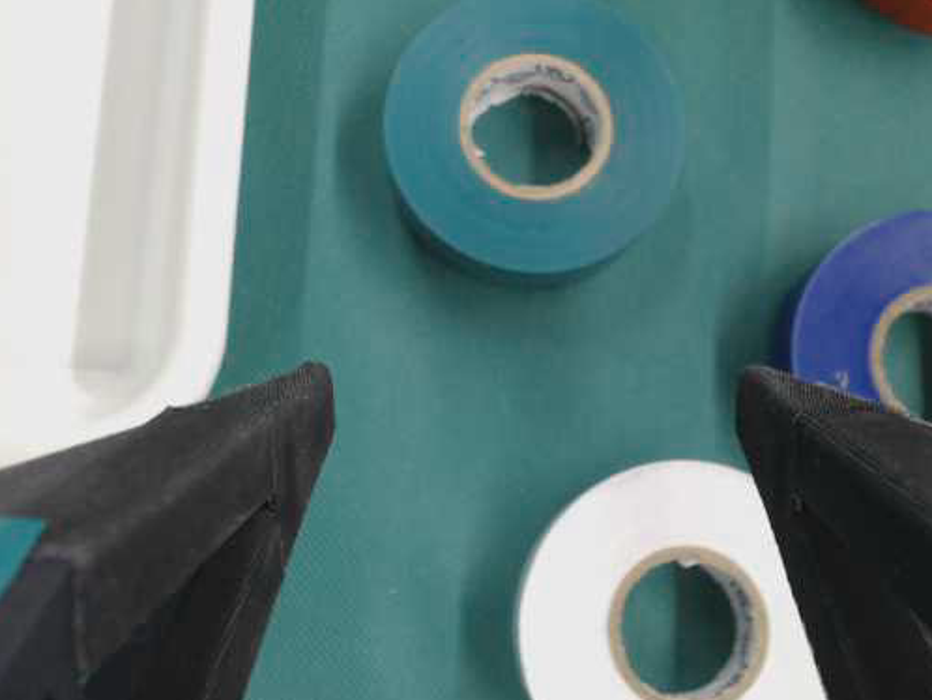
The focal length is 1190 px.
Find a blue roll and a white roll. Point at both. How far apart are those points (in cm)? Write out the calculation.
Blue roll: pixel (554, 45), depth ≈ 28.8 cm
White roll: pixel (676, 511), depth ≈ 27.2 cm
Offset across the image ≈ 11.4 cm
Depth offset = 28.8 − 27.2 = 1.6 cm
Distance = √(offset across the image² + depth offset²) = √(11.4² + 1.6²) = 11.5 cm
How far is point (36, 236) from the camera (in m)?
0.286
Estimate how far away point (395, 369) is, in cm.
28.8
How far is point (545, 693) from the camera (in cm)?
26.3
